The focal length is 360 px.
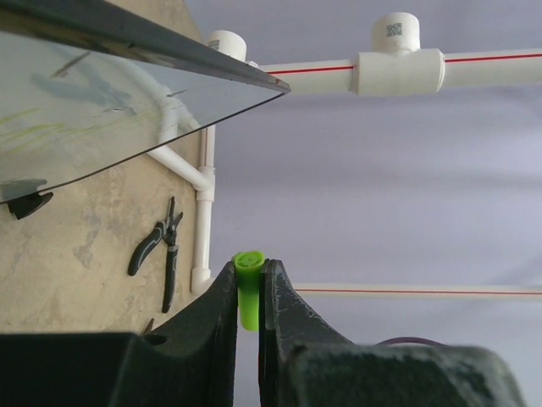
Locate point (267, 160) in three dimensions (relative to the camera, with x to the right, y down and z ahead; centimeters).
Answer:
(-0.8, -9.4, 80.8)

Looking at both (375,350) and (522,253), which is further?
(522,253)

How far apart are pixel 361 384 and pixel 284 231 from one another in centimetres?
73.2

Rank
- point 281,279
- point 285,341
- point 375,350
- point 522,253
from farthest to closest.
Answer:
point 522,253, point 281,279, point 285,341, point 375,350

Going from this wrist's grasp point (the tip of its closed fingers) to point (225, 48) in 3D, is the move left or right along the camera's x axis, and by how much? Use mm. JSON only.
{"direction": "left", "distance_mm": 32}

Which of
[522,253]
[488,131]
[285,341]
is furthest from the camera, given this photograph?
[488,131]

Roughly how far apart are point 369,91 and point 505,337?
1.968ft

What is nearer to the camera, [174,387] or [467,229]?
[174,387]

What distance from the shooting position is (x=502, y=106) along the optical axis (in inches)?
29.51

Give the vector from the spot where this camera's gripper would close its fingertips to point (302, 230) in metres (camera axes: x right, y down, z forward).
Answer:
(0.072, 0.030, 0.608)

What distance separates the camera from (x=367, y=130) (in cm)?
78.9

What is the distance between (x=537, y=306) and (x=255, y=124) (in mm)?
666

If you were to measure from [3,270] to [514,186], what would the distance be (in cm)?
81.3

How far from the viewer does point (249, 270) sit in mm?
128

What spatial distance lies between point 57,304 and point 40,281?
0.104 feet

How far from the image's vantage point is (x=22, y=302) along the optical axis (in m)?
0.295

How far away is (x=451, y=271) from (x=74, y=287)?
63.5 centimetres

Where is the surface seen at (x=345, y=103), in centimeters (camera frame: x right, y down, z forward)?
(16.8, -22.3, 81.3)

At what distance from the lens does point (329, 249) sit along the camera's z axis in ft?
2.416

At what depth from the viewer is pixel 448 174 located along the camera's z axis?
2.412 feet

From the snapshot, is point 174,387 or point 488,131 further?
point 488,131

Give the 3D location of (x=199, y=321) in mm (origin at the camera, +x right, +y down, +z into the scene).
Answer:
(-16, 27, 83)

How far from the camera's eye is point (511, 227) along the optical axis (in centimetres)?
68.9

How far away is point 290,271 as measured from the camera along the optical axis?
2.417ft

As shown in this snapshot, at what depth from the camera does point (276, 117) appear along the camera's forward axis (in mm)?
832

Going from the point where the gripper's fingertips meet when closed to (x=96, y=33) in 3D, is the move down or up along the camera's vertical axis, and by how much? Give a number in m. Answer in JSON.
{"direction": "up", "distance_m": 0.048}

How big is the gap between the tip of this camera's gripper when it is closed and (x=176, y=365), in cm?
10.7
